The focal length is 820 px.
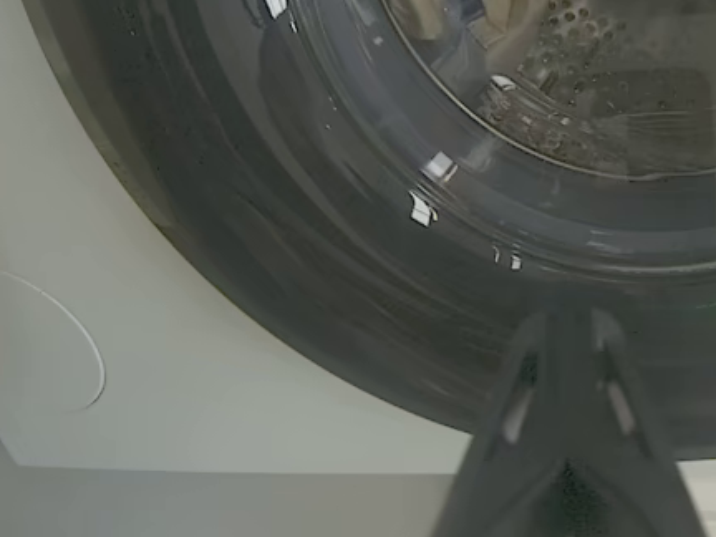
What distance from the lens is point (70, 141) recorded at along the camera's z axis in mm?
411

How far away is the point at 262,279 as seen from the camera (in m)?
0.368

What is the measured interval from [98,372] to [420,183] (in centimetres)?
23.4

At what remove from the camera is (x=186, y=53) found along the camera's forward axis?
0.328m

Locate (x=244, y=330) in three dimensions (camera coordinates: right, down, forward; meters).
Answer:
(-0.054, 0.032, 0.448)

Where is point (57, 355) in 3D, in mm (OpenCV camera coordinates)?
(-158, 46, 507)

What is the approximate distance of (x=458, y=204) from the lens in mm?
367

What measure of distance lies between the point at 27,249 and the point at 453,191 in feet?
0.738

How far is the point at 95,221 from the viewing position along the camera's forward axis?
437 mm

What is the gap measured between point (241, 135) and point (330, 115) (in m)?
0.036

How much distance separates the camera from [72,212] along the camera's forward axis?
0.438 metres

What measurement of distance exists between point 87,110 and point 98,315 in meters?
0.156

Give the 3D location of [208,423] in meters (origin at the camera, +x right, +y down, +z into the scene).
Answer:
(-0.079, 0.086, 0.502)

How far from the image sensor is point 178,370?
1.582 feet

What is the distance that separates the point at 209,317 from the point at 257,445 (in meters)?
0.091

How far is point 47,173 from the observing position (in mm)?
428

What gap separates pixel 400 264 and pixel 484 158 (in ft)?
0.212

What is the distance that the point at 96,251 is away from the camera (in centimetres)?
44.9
